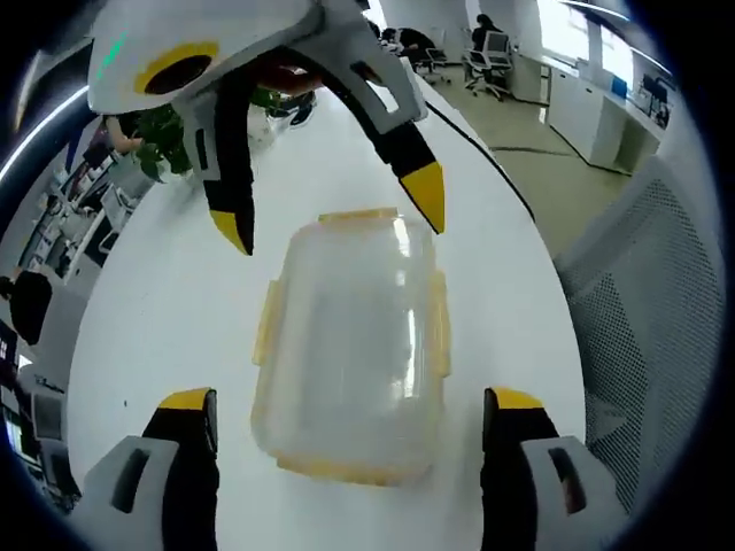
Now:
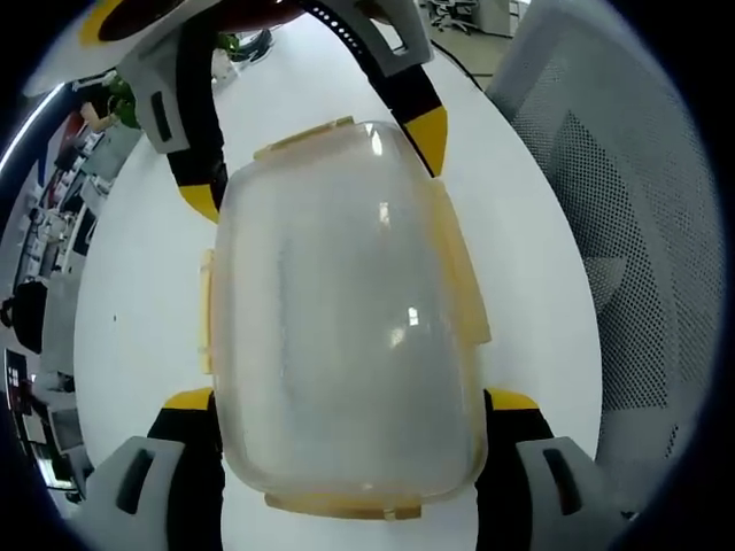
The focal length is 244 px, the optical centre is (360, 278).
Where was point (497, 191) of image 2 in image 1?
hidden
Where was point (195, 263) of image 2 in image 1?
[227, 420]
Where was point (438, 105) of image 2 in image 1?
moved
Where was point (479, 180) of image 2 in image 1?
hidden
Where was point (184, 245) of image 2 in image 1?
[210, 387]
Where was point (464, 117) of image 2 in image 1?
[533, 317]
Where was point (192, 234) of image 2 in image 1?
[220, 381]
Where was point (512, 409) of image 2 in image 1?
on the gripper
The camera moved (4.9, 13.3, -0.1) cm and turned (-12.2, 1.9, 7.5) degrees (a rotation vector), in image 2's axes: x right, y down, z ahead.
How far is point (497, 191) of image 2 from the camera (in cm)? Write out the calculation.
Match in image 1: hidden, so can't triangulate
Depth ≈ 15.4 cm
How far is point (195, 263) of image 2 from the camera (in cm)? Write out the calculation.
Match in image 1: (227, 420)
Lens distortion: too large to triangulate
Depth ≈ 21.1 cm
